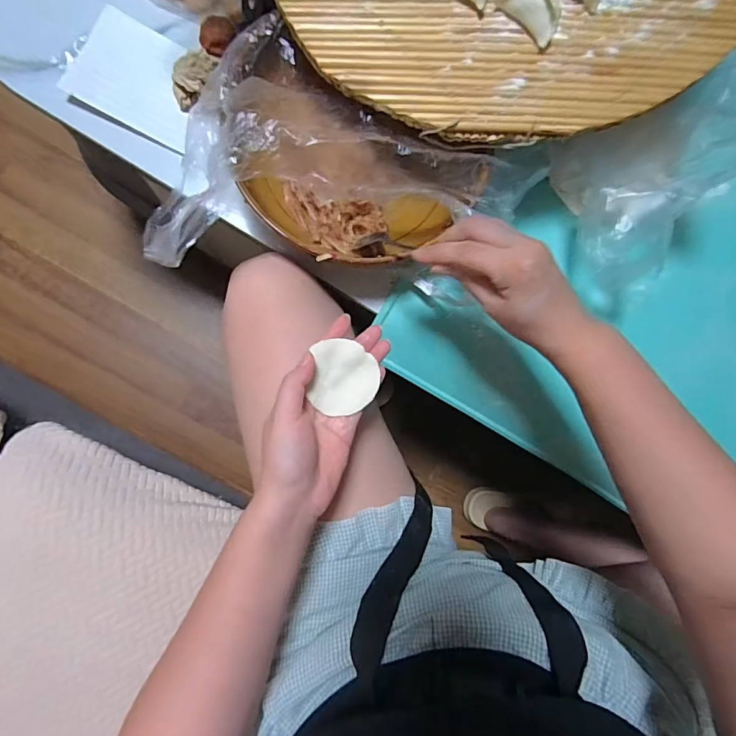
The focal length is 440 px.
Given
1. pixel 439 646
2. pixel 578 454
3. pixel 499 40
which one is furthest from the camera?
pixel 578 454

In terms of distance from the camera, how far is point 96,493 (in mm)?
432

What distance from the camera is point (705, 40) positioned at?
0.388 meters

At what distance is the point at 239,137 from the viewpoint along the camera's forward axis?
1.083 ft

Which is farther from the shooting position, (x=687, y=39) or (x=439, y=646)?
(x=687, y=39)

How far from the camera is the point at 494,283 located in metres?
0.322

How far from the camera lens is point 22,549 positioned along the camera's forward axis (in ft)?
1.289

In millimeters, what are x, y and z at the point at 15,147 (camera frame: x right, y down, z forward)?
(-670, -417, 832)

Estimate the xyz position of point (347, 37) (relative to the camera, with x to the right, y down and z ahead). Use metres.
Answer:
(-0.018, -0.282, 0.380)

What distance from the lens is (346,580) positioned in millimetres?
401

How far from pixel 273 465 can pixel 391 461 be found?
17.3 centimetres

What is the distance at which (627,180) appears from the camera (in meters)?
0.469

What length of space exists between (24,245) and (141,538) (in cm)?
69.5

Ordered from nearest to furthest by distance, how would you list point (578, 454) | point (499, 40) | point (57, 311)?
point (499, 40) < point (578, 454) < point (57, 311)

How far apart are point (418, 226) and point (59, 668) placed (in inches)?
21.49

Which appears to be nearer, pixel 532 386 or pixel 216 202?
pixel 216 202

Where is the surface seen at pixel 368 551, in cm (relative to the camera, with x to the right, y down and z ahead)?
(0.1, 16.9, 40.6)

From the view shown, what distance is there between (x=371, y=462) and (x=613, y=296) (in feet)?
1.080

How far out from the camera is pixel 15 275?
2.673ft

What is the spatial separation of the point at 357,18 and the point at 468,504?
801 millimetres

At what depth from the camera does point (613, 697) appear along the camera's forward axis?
0.329 meters

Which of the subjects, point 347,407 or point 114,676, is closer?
point 347,407

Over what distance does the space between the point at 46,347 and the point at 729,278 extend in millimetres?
1070
